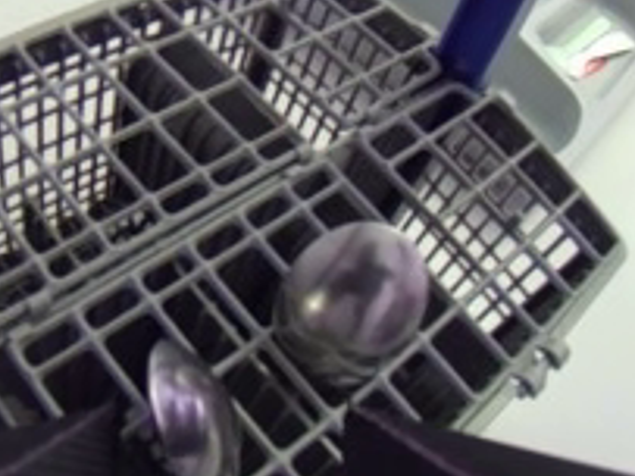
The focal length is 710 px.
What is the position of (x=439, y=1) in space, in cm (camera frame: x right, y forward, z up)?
(7.5, 40.1, 13.9)

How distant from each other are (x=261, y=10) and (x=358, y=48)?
3.0 cm

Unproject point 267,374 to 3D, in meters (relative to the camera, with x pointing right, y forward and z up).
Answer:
(-0.010, 0.145, -0.028)

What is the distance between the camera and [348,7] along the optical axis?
210 mm

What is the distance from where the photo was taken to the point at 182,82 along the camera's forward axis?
7.00 inches

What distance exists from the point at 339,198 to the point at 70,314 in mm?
69

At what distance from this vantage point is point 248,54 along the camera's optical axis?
19.8 cm

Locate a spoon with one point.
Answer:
[189, 414]

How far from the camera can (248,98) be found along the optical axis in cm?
17.6

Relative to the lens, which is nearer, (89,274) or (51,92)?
(89,274)

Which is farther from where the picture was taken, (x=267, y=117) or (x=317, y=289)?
(x=267, y=117)

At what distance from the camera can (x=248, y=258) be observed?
15.5 cm

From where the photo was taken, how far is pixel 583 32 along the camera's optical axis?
477 mm

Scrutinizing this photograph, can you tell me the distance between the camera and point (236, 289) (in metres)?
0.15

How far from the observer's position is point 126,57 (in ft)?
0.58

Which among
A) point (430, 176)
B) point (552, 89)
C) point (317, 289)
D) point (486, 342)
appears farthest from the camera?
point (552, 89)

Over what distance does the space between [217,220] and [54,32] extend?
0.233 ft

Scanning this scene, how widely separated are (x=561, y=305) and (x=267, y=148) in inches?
3.29
